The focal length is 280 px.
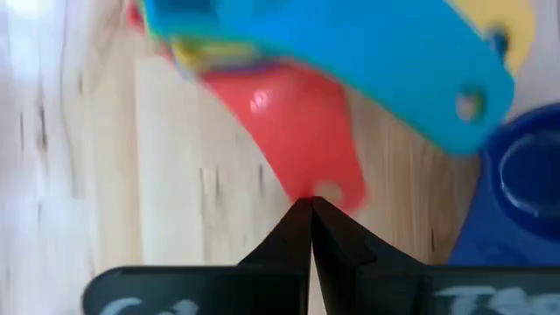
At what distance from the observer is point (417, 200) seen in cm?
13.1

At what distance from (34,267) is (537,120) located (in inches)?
11.75

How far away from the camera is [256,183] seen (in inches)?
6.03

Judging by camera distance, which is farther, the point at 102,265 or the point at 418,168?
the point at 102,265

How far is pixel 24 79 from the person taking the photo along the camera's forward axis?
0.665 ft

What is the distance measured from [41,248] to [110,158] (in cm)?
8.7

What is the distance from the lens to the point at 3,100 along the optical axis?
0.684ft

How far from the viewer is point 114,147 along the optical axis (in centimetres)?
18.0

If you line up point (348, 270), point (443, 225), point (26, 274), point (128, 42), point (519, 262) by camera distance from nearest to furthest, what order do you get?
point (348, 270) → point (519, 262) → point (443, 225) → point (128, 42) → point (26, 274)

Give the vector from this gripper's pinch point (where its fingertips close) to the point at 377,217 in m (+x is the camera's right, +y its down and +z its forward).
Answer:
(0.036, 0.008, 0.026)

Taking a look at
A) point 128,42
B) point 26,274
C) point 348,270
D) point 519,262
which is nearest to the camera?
point 348,270

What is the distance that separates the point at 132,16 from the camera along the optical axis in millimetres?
177

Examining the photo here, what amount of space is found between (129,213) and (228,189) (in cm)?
7.1

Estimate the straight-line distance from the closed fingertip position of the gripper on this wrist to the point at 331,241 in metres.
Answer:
0.035

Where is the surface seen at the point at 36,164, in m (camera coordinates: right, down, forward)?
(-0.175, 0.003, 0.199)

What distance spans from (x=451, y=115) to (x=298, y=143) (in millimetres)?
57

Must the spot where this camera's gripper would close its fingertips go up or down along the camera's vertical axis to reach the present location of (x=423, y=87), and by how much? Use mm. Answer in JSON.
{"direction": "up", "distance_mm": 39}

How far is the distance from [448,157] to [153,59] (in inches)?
6.75

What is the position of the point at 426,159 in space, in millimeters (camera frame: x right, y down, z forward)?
(66, 0, 130)

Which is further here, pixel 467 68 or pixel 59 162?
pixel 59 162

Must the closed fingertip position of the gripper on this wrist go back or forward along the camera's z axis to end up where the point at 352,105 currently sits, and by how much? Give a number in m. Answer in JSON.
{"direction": "forward", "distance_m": 0.030}

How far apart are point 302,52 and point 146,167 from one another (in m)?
0.135

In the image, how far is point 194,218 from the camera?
163 mm

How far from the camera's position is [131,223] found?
17.6 centimetres

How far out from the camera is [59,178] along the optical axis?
0.633 feet

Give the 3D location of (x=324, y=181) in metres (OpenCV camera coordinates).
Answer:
(0.018, 0.009, 0.124)

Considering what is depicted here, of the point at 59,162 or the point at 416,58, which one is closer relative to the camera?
the point at 416,58
